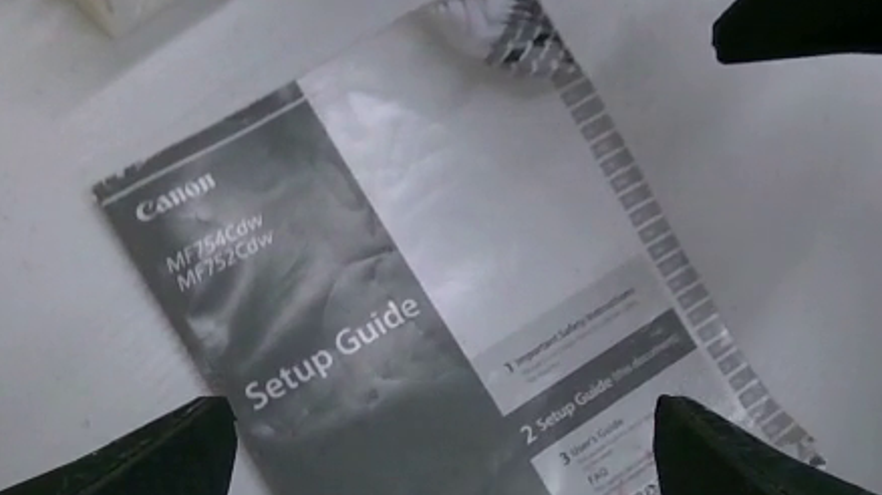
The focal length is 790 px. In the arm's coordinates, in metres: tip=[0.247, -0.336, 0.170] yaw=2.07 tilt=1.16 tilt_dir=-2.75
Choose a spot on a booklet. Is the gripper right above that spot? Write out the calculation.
Booklet: pixel (415, 256)
Spot straight below the gripper: (366, 472)
Gap right in the picture ≈ 0.018 m
Gap up in the picture ≈ 0.085 m
Picture right, in the arm's axes = (cos(yaw), sin(yaw)) = (cos(2.07), sin(2.07)) = (-0.479, 0.878)
Picture up, in the arm's axes = (-sin(yaw), cos(yaw)) = (-0.878, -0.479)
Move = gap right × picture right + gap up × picture up = 0.018 × (-0.479, 0.878) + 0.085 × (-0.878, -0.479) = (-0.083, -0.025) m
New position = tip + move = (0.247, -0.336) + (-0.083, -0.025) = (0.164, -0.361) m
Distance to move = √((-0.083)² + (-0.025)²) = 0.087 m
Lined up (within 0.02 m)? 0.087 ≥ 0.02, so no
